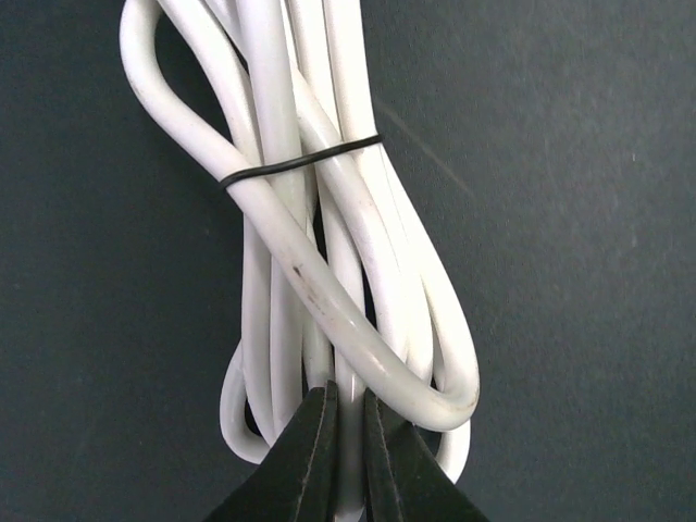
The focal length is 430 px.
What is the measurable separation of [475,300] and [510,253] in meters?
0.014

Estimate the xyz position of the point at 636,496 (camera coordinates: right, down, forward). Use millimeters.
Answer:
(75, 61, 111)

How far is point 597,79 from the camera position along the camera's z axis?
9.4 centimetres

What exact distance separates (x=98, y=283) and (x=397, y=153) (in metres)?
0.090

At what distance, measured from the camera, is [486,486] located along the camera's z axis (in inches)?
4.56

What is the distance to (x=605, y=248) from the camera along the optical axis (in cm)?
10.0

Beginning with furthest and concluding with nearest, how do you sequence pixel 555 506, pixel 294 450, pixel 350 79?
pixel 555 506 > pixel 350 79 > pixel 294 450

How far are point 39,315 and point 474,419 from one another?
128 mm

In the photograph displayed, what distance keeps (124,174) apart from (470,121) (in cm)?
9.0

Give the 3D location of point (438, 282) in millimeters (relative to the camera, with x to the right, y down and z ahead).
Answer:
(20, 4, 96)

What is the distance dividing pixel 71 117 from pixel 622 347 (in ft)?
0.503

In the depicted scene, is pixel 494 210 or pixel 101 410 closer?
pixel 494 210

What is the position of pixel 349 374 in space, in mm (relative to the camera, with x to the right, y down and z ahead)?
(0, 23, 89)

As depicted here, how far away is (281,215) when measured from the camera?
83 millimetres

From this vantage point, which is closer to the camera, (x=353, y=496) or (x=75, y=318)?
(x=353, y=496)

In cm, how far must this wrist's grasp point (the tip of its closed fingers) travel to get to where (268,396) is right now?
2.0

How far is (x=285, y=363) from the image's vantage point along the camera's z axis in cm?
9.3

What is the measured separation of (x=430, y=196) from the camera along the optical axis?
0.104m

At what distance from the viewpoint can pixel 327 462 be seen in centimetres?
7.2

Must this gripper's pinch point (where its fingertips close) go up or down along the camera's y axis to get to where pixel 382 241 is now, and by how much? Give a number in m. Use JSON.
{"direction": "up", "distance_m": 0.038}

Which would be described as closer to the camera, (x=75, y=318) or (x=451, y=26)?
(x=451, y=26)

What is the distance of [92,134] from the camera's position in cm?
11.2

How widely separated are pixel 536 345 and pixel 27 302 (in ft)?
0.470

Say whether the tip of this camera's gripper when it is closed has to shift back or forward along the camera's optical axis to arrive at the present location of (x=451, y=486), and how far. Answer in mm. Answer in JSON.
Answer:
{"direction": "back", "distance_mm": 38}

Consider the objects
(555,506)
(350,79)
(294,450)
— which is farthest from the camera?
(555,506)

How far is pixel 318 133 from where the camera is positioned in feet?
0.283

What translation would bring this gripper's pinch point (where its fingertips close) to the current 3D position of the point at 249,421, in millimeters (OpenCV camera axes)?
(-28, 10, 20)
